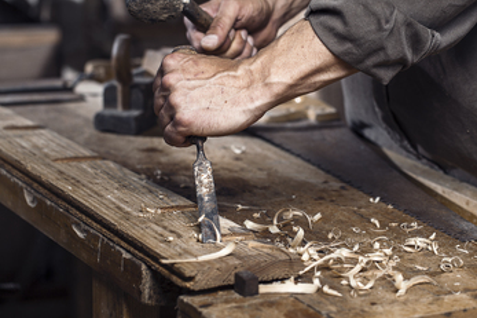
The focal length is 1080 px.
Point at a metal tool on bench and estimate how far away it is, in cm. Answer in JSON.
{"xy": [125, 95], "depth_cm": 151.6}
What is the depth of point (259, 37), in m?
1.39
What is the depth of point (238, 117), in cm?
104.0
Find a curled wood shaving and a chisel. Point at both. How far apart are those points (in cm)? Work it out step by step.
Curled wood shaving: at (205, 256), depth ~ 93.1 cm
Chisel: at (204, 183), depth ~ 104.4 cm
Offset in the image plane ~ 6.0 cm
Depth offset = 104.4 - 93.1 = 11.3 cm
Distance = sqrt(offset in the image plane**2 + depth offset**2) = sqrt(6.0**2 + 11.3**2) = 12.8 cm
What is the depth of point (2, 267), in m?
1.81
